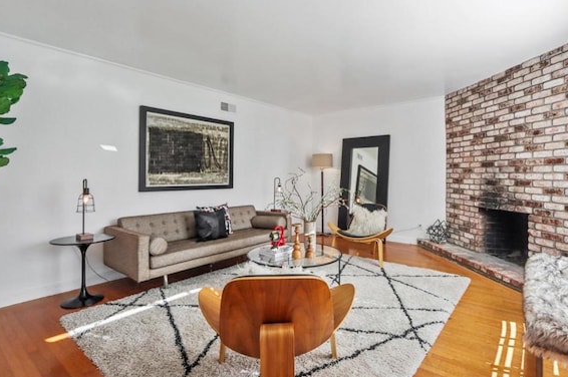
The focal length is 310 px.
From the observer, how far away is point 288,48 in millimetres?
3113

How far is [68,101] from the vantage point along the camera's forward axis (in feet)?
10.8

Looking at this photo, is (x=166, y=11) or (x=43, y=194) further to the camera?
(x=43, y=194)

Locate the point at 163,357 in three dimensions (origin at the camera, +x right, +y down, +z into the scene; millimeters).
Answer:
(-785, 1102, 2093)

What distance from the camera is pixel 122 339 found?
2320mm

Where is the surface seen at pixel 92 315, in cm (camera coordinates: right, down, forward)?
(-162, 108, 274)

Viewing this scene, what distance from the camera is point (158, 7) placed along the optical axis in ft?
7.82

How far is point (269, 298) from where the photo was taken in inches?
55.2

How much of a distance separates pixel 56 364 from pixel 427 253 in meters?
4.48

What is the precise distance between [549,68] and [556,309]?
2753 mm

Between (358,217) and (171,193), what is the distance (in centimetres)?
270

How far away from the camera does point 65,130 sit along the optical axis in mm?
3296

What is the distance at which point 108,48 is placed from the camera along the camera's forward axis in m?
3.18

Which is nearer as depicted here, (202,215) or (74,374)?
(74,374)

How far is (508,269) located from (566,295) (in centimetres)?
191

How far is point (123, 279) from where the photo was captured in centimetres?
370

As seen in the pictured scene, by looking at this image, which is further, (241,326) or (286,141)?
(286,141)

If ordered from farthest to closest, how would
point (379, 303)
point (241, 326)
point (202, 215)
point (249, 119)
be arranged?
point (249, 119)
point (202, 215)
point (379, 303)
point (241, 326)

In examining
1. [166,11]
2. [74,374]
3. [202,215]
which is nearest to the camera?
[74,374]

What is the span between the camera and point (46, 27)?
2.75m

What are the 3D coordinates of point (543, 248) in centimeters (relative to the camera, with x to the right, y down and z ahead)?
(275, 63, 320)

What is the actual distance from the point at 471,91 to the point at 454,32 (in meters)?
1.98

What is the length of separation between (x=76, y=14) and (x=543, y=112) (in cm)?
452
